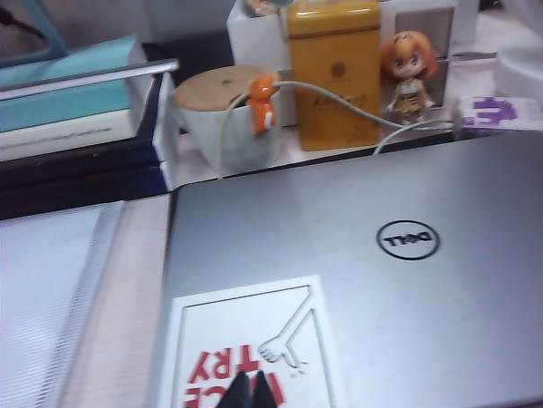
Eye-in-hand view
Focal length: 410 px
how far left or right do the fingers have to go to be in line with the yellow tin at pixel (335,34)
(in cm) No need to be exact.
4 right
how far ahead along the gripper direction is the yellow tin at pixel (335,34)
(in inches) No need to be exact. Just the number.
13
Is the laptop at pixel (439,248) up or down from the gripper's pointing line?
down
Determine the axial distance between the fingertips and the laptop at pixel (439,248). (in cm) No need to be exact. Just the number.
15
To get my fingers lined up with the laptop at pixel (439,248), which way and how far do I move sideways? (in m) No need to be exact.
0.10 right
